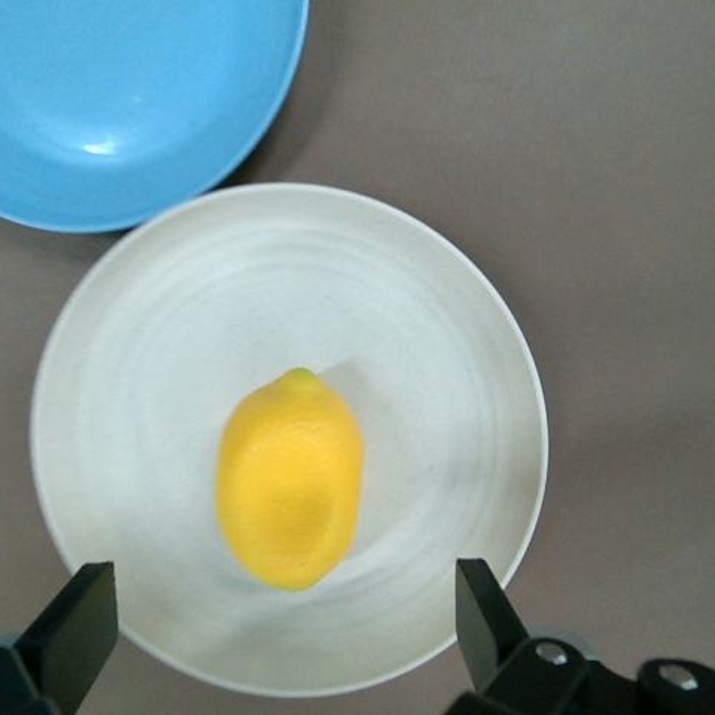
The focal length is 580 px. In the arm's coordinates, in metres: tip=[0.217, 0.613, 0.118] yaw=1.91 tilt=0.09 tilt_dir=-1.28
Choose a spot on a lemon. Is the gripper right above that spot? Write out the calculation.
Lemon: at (292, 443)
Spot straight below the gripper: (306, 504)
Gap right in the image: about -0.006 m
Gap up in the image: about 0.023 m
Image right, in the arm's axes = (cos(yaw), sin(yaw)) = (cos(1.91), sin(1.91)) = (-0.333, 0.943)
Image up, in the arm's axes = (-sin(yaw), cos(yaw)) = (-0.943, -0.333)
Move = gap right * image right + gap up * image up = -0.006 * (-0.333, 0.943) + 0.023 * (-0.943, -0.333) = (-0.020, -0.013) m
Goal = tip + move = (0.217, 0.613) + (-0.020, -0.013) = (0.197, 0.600) m
Length of the move = sqrt((-0.020)^2 + (-0.013)^2) = 0.024 m
Lined up (within 0.02 m)? 0.024 >= 0.02, so no
